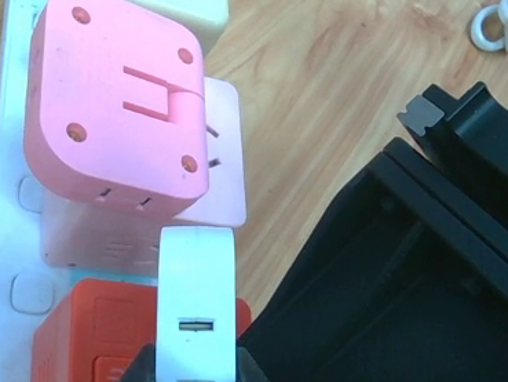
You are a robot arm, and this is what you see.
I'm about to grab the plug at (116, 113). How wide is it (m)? Maybe 0.05 meters.
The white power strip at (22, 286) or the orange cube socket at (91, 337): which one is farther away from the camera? It would be the white power strip.
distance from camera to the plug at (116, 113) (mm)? 172 millimeters or so.
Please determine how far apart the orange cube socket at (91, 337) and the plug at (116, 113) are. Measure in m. Straight line: 0.06 meters.
